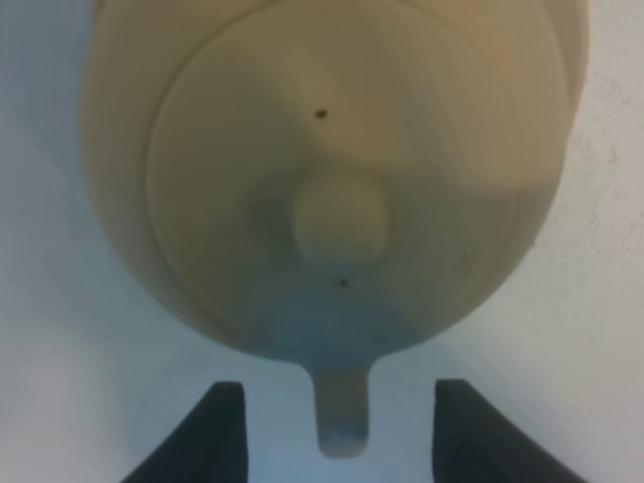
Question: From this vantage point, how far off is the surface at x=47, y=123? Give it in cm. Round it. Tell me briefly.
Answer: About 17 centimeters.

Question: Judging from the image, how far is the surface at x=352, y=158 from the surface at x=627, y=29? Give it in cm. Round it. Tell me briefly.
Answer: Just about 10 centimeters.

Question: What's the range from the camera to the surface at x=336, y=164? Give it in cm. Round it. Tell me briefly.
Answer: About 10 centimeters from the camera.

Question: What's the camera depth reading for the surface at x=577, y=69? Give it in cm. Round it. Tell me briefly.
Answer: Maybe 16 centimeters.

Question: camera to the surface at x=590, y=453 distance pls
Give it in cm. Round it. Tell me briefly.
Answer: 23 centimeters from the camera.

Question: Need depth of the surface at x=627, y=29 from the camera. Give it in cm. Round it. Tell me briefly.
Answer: Its depth is about 16 centimeters.

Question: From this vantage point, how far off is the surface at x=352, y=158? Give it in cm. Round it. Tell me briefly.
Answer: The camera is 10 centimeters from the surface at x=352, y=158.

